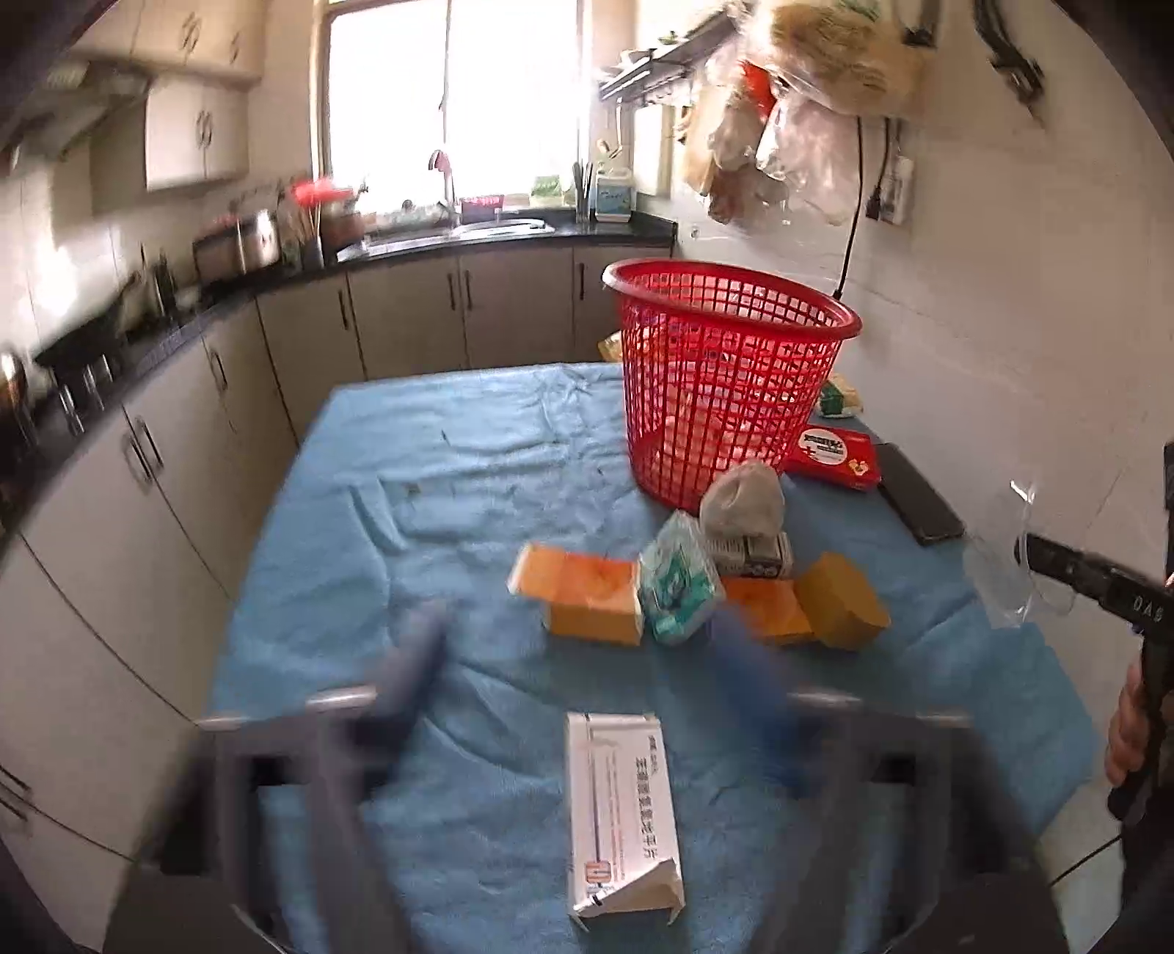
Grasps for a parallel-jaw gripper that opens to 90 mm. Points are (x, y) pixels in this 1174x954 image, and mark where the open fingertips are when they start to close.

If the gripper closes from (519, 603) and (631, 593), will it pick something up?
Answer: No

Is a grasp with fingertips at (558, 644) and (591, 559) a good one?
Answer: Yes

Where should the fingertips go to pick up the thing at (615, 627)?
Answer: [[559, 652], [597, 554]]

